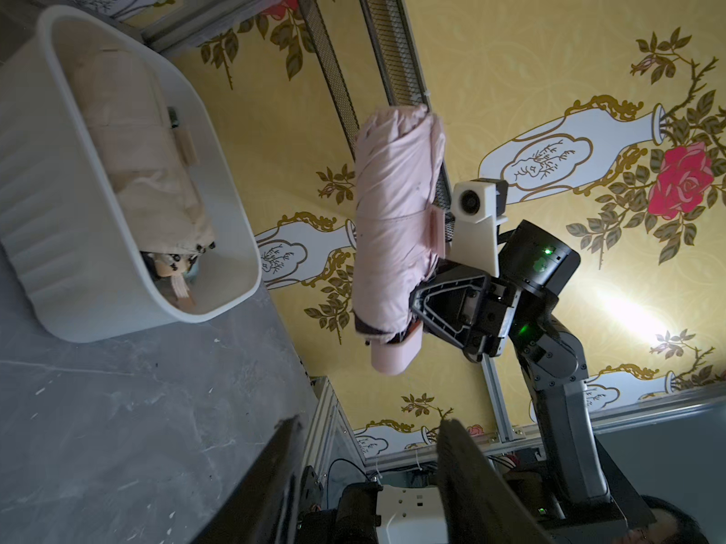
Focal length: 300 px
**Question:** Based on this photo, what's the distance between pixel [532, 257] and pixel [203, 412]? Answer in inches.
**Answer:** 17.3

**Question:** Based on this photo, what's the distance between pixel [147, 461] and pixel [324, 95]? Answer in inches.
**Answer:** 22.2

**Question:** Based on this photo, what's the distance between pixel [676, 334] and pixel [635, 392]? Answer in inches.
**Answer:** 6.3

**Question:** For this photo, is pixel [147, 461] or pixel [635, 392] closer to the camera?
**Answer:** pixel [147, 461]

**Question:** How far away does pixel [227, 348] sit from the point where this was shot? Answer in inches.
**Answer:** 18.9

